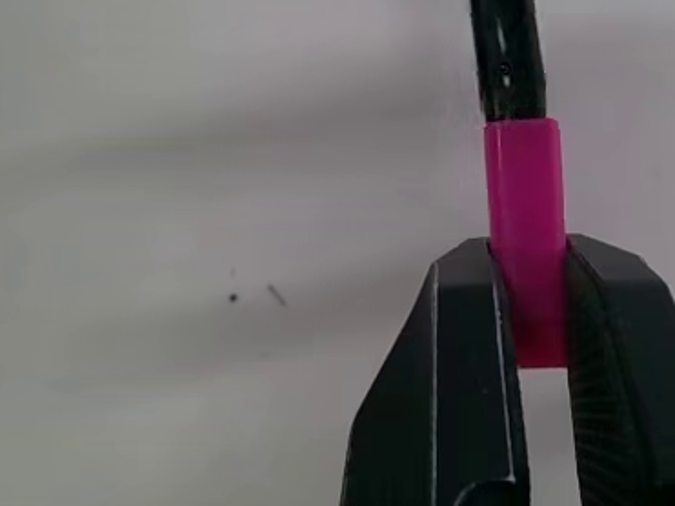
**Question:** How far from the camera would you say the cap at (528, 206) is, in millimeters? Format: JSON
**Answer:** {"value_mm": 88}

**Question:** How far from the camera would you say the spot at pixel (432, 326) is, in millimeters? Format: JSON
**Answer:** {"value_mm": 73}

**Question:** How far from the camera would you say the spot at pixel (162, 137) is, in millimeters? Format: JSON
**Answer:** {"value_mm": 178}

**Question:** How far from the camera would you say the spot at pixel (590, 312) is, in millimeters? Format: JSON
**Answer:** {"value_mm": 73}

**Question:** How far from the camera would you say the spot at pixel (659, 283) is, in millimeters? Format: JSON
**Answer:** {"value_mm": 73}

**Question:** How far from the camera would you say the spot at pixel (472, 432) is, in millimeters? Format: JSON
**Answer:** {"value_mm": 62}

